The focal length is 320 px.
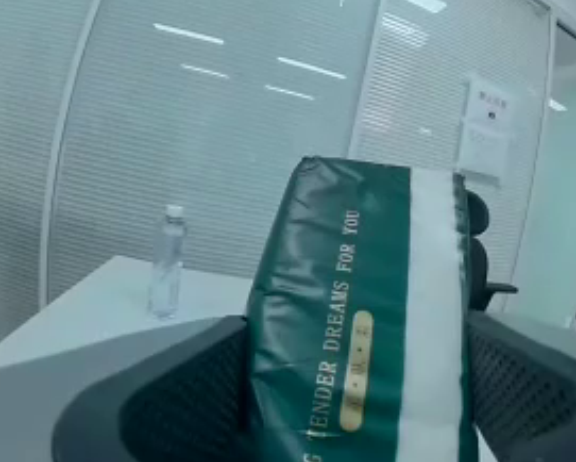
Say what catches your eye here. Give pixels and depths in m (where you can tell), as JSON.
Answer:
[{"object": "clear water bottle", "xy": [166, 258]}, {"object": "pack", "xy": [370, 435], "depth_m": 0.074}]

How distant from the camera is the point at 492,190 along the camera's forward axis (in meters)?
1.359

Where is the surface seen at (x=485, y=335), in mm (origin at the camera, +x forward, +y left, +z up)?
(74, -50, -29)

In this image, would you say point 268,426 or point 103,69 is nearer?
point 268,426

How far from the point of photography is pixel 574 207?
5.057 feet

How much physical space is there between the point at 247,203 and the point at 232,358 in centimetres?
113.2

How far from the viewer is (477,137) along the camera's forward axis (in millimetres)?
1284

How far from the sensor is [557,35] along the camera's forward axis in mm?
1252

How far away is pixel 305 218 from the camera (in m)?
0.103

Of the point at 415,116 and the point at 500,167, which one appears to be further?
the point at 500,167

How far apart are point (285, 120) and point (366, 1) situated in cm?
62.6

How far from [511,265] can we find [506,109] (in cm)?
83.7

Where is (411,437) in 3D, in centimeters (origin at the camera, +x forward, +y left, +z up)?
(7.2, -2.8, -5.3)

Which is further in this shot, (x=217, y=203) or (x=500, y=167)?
(x=500, y=167)

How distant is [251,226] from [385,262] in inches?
45.11

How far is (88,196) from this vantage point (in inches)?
44.21

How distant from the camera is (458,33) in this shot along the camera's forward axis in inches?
45.65

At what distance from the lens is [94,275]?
77.1cm
